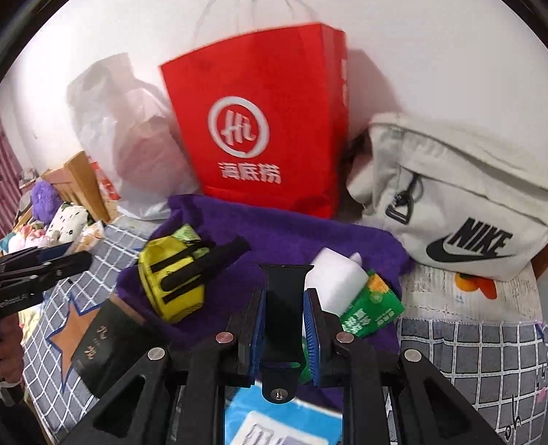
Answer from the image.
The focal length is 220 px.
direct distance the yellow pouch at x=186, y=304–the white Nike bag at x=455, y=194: 33.0 cm
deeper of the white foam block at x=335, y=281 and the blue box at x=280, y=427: the white foam block
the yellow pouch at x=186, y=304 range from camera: 23.8 cm
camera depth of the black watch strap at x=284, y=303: 11.3 cm
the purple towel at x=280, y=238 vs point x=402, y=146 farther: the purple towel at x=280, y=238
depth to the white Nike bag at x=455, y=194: 18.2 cm
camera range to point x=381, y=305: 18.2 cm
